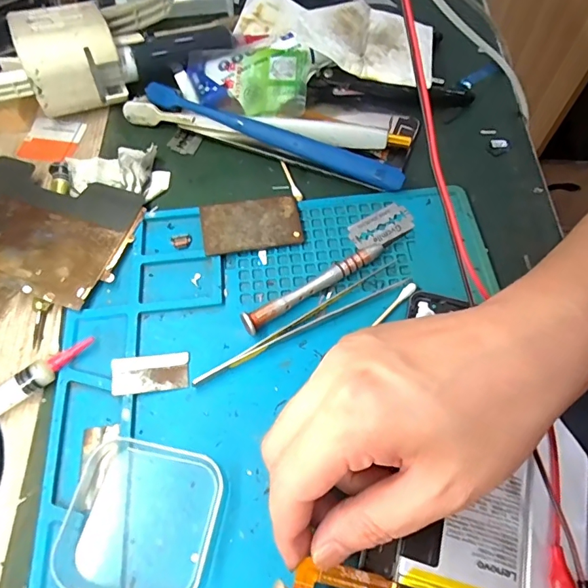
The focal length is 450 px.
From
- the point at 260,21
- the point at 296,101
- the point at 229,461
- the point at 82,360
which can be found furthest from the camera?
the point at 260,21

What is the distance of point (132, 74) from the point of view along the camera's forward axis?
0.318 meters

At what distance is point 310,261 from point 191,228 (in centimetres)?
7.8

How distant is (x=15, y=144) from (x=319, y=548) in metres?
0.334

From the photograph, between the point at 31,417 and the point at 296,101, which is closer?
the point at 31,417

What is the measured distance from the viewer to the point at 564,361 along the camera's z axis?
16.2 cm

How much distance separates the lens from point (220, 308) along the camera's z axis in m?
0.258

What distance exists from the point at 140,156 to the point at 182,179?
3.3 centimetres

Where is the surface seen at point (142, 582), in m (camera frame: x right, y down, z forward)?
(-0.066, 0.126, 0.195)

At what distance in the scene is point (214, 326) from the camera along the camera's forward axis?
0.254 meters

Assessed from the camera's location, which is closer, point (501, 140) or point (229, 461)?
point (229, 461)

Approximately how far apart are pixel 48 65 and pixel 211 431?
25.1 cm

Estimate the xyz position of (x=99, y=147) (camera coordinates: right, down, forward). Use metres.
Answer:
(-0.140, -0.106, 0.322)

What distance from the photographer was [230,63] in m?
0.321

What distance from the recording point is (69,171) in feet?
0.972

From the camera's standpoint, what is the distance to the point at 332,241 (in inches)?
10.93

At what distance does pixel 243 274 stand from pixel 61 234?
11.4 centimetres

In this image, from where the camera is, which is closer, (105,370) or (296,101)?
(105,370)

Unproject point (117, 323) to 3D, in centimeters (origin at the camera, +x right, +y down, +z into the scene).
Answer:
(-9.9, 1.6, 25.2)

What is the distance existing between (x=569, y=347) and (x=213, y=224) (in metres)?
0.198

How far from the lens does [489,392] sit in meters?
0.154

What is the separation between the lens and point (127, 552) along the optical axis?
201mm

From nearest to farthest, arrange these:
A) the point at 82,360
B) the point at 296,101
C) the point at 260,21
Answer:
the point at 82,360, the point at 296,101, the point at 260,21
